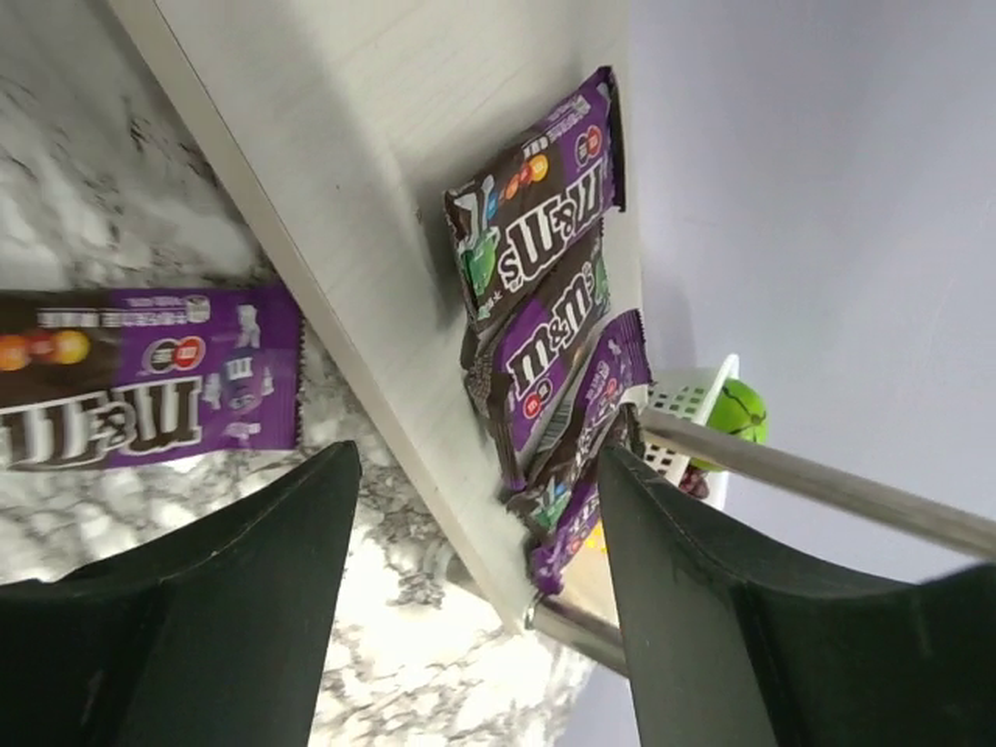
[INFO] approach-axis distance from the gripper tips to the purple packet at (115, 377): 33 millimetres
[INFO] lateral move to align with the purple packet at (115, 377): Left: 106 millimetres
